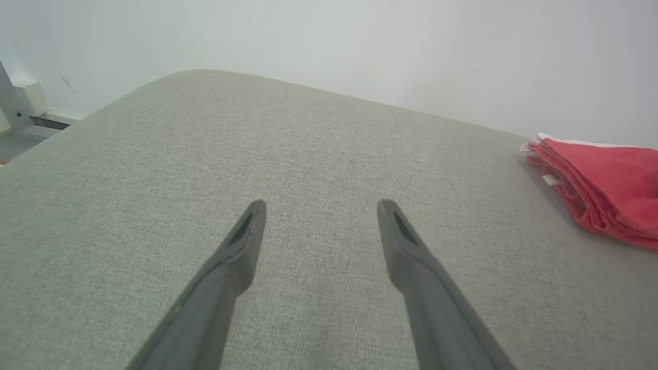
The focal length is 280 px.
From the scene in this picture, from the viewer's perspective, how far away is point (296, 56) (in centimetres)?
58.6

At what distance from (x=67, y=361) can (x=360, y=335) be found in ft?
0.529

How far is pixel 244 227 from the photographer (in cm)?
9.2

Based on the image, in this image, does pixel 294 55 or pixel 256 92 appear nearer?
pixel 256 92

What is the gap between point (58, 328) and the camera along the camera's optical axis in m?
0.136

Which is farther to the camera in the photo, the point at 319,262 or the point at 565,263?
the point at 565,263

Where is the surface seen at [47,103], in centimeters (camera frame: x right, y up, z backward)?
(-80.9, 23.7, -72.7)

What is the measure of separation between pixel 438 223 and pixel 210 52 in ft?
1.980

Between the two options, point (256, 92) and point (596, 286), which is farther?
point (256, 92)

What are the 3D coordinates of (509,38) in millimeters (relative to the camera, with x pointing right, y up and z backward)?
(339, 276, -525)

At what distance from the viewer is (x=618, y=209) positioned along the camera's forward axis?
228 mm

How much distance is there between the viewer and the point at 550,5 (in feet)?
1.604

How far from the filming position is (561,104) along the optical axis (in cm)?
57.4

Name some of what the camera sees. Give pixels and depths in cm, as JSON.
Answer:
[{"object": "garment", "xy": [611, 184], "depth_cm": 25.3}]

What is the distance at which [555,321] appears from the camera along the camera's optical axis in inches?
7.19

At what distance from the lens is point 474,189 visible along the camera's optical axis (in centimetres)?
27.3

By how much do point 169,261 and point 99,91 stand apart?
771 mm

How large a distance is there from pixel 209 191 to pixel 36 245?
0.394 feet
